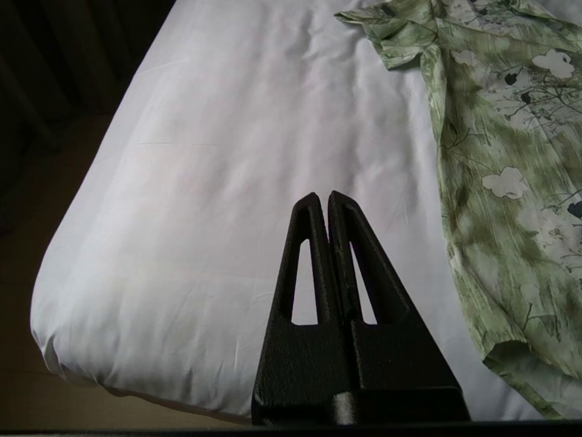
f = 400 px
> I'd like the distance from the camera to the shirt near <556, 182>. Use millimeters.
401mm
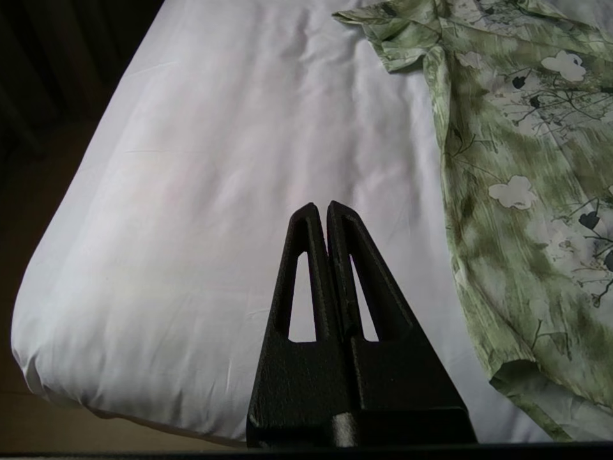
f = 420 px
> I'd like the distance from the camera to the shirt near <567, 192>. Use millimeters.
411mm
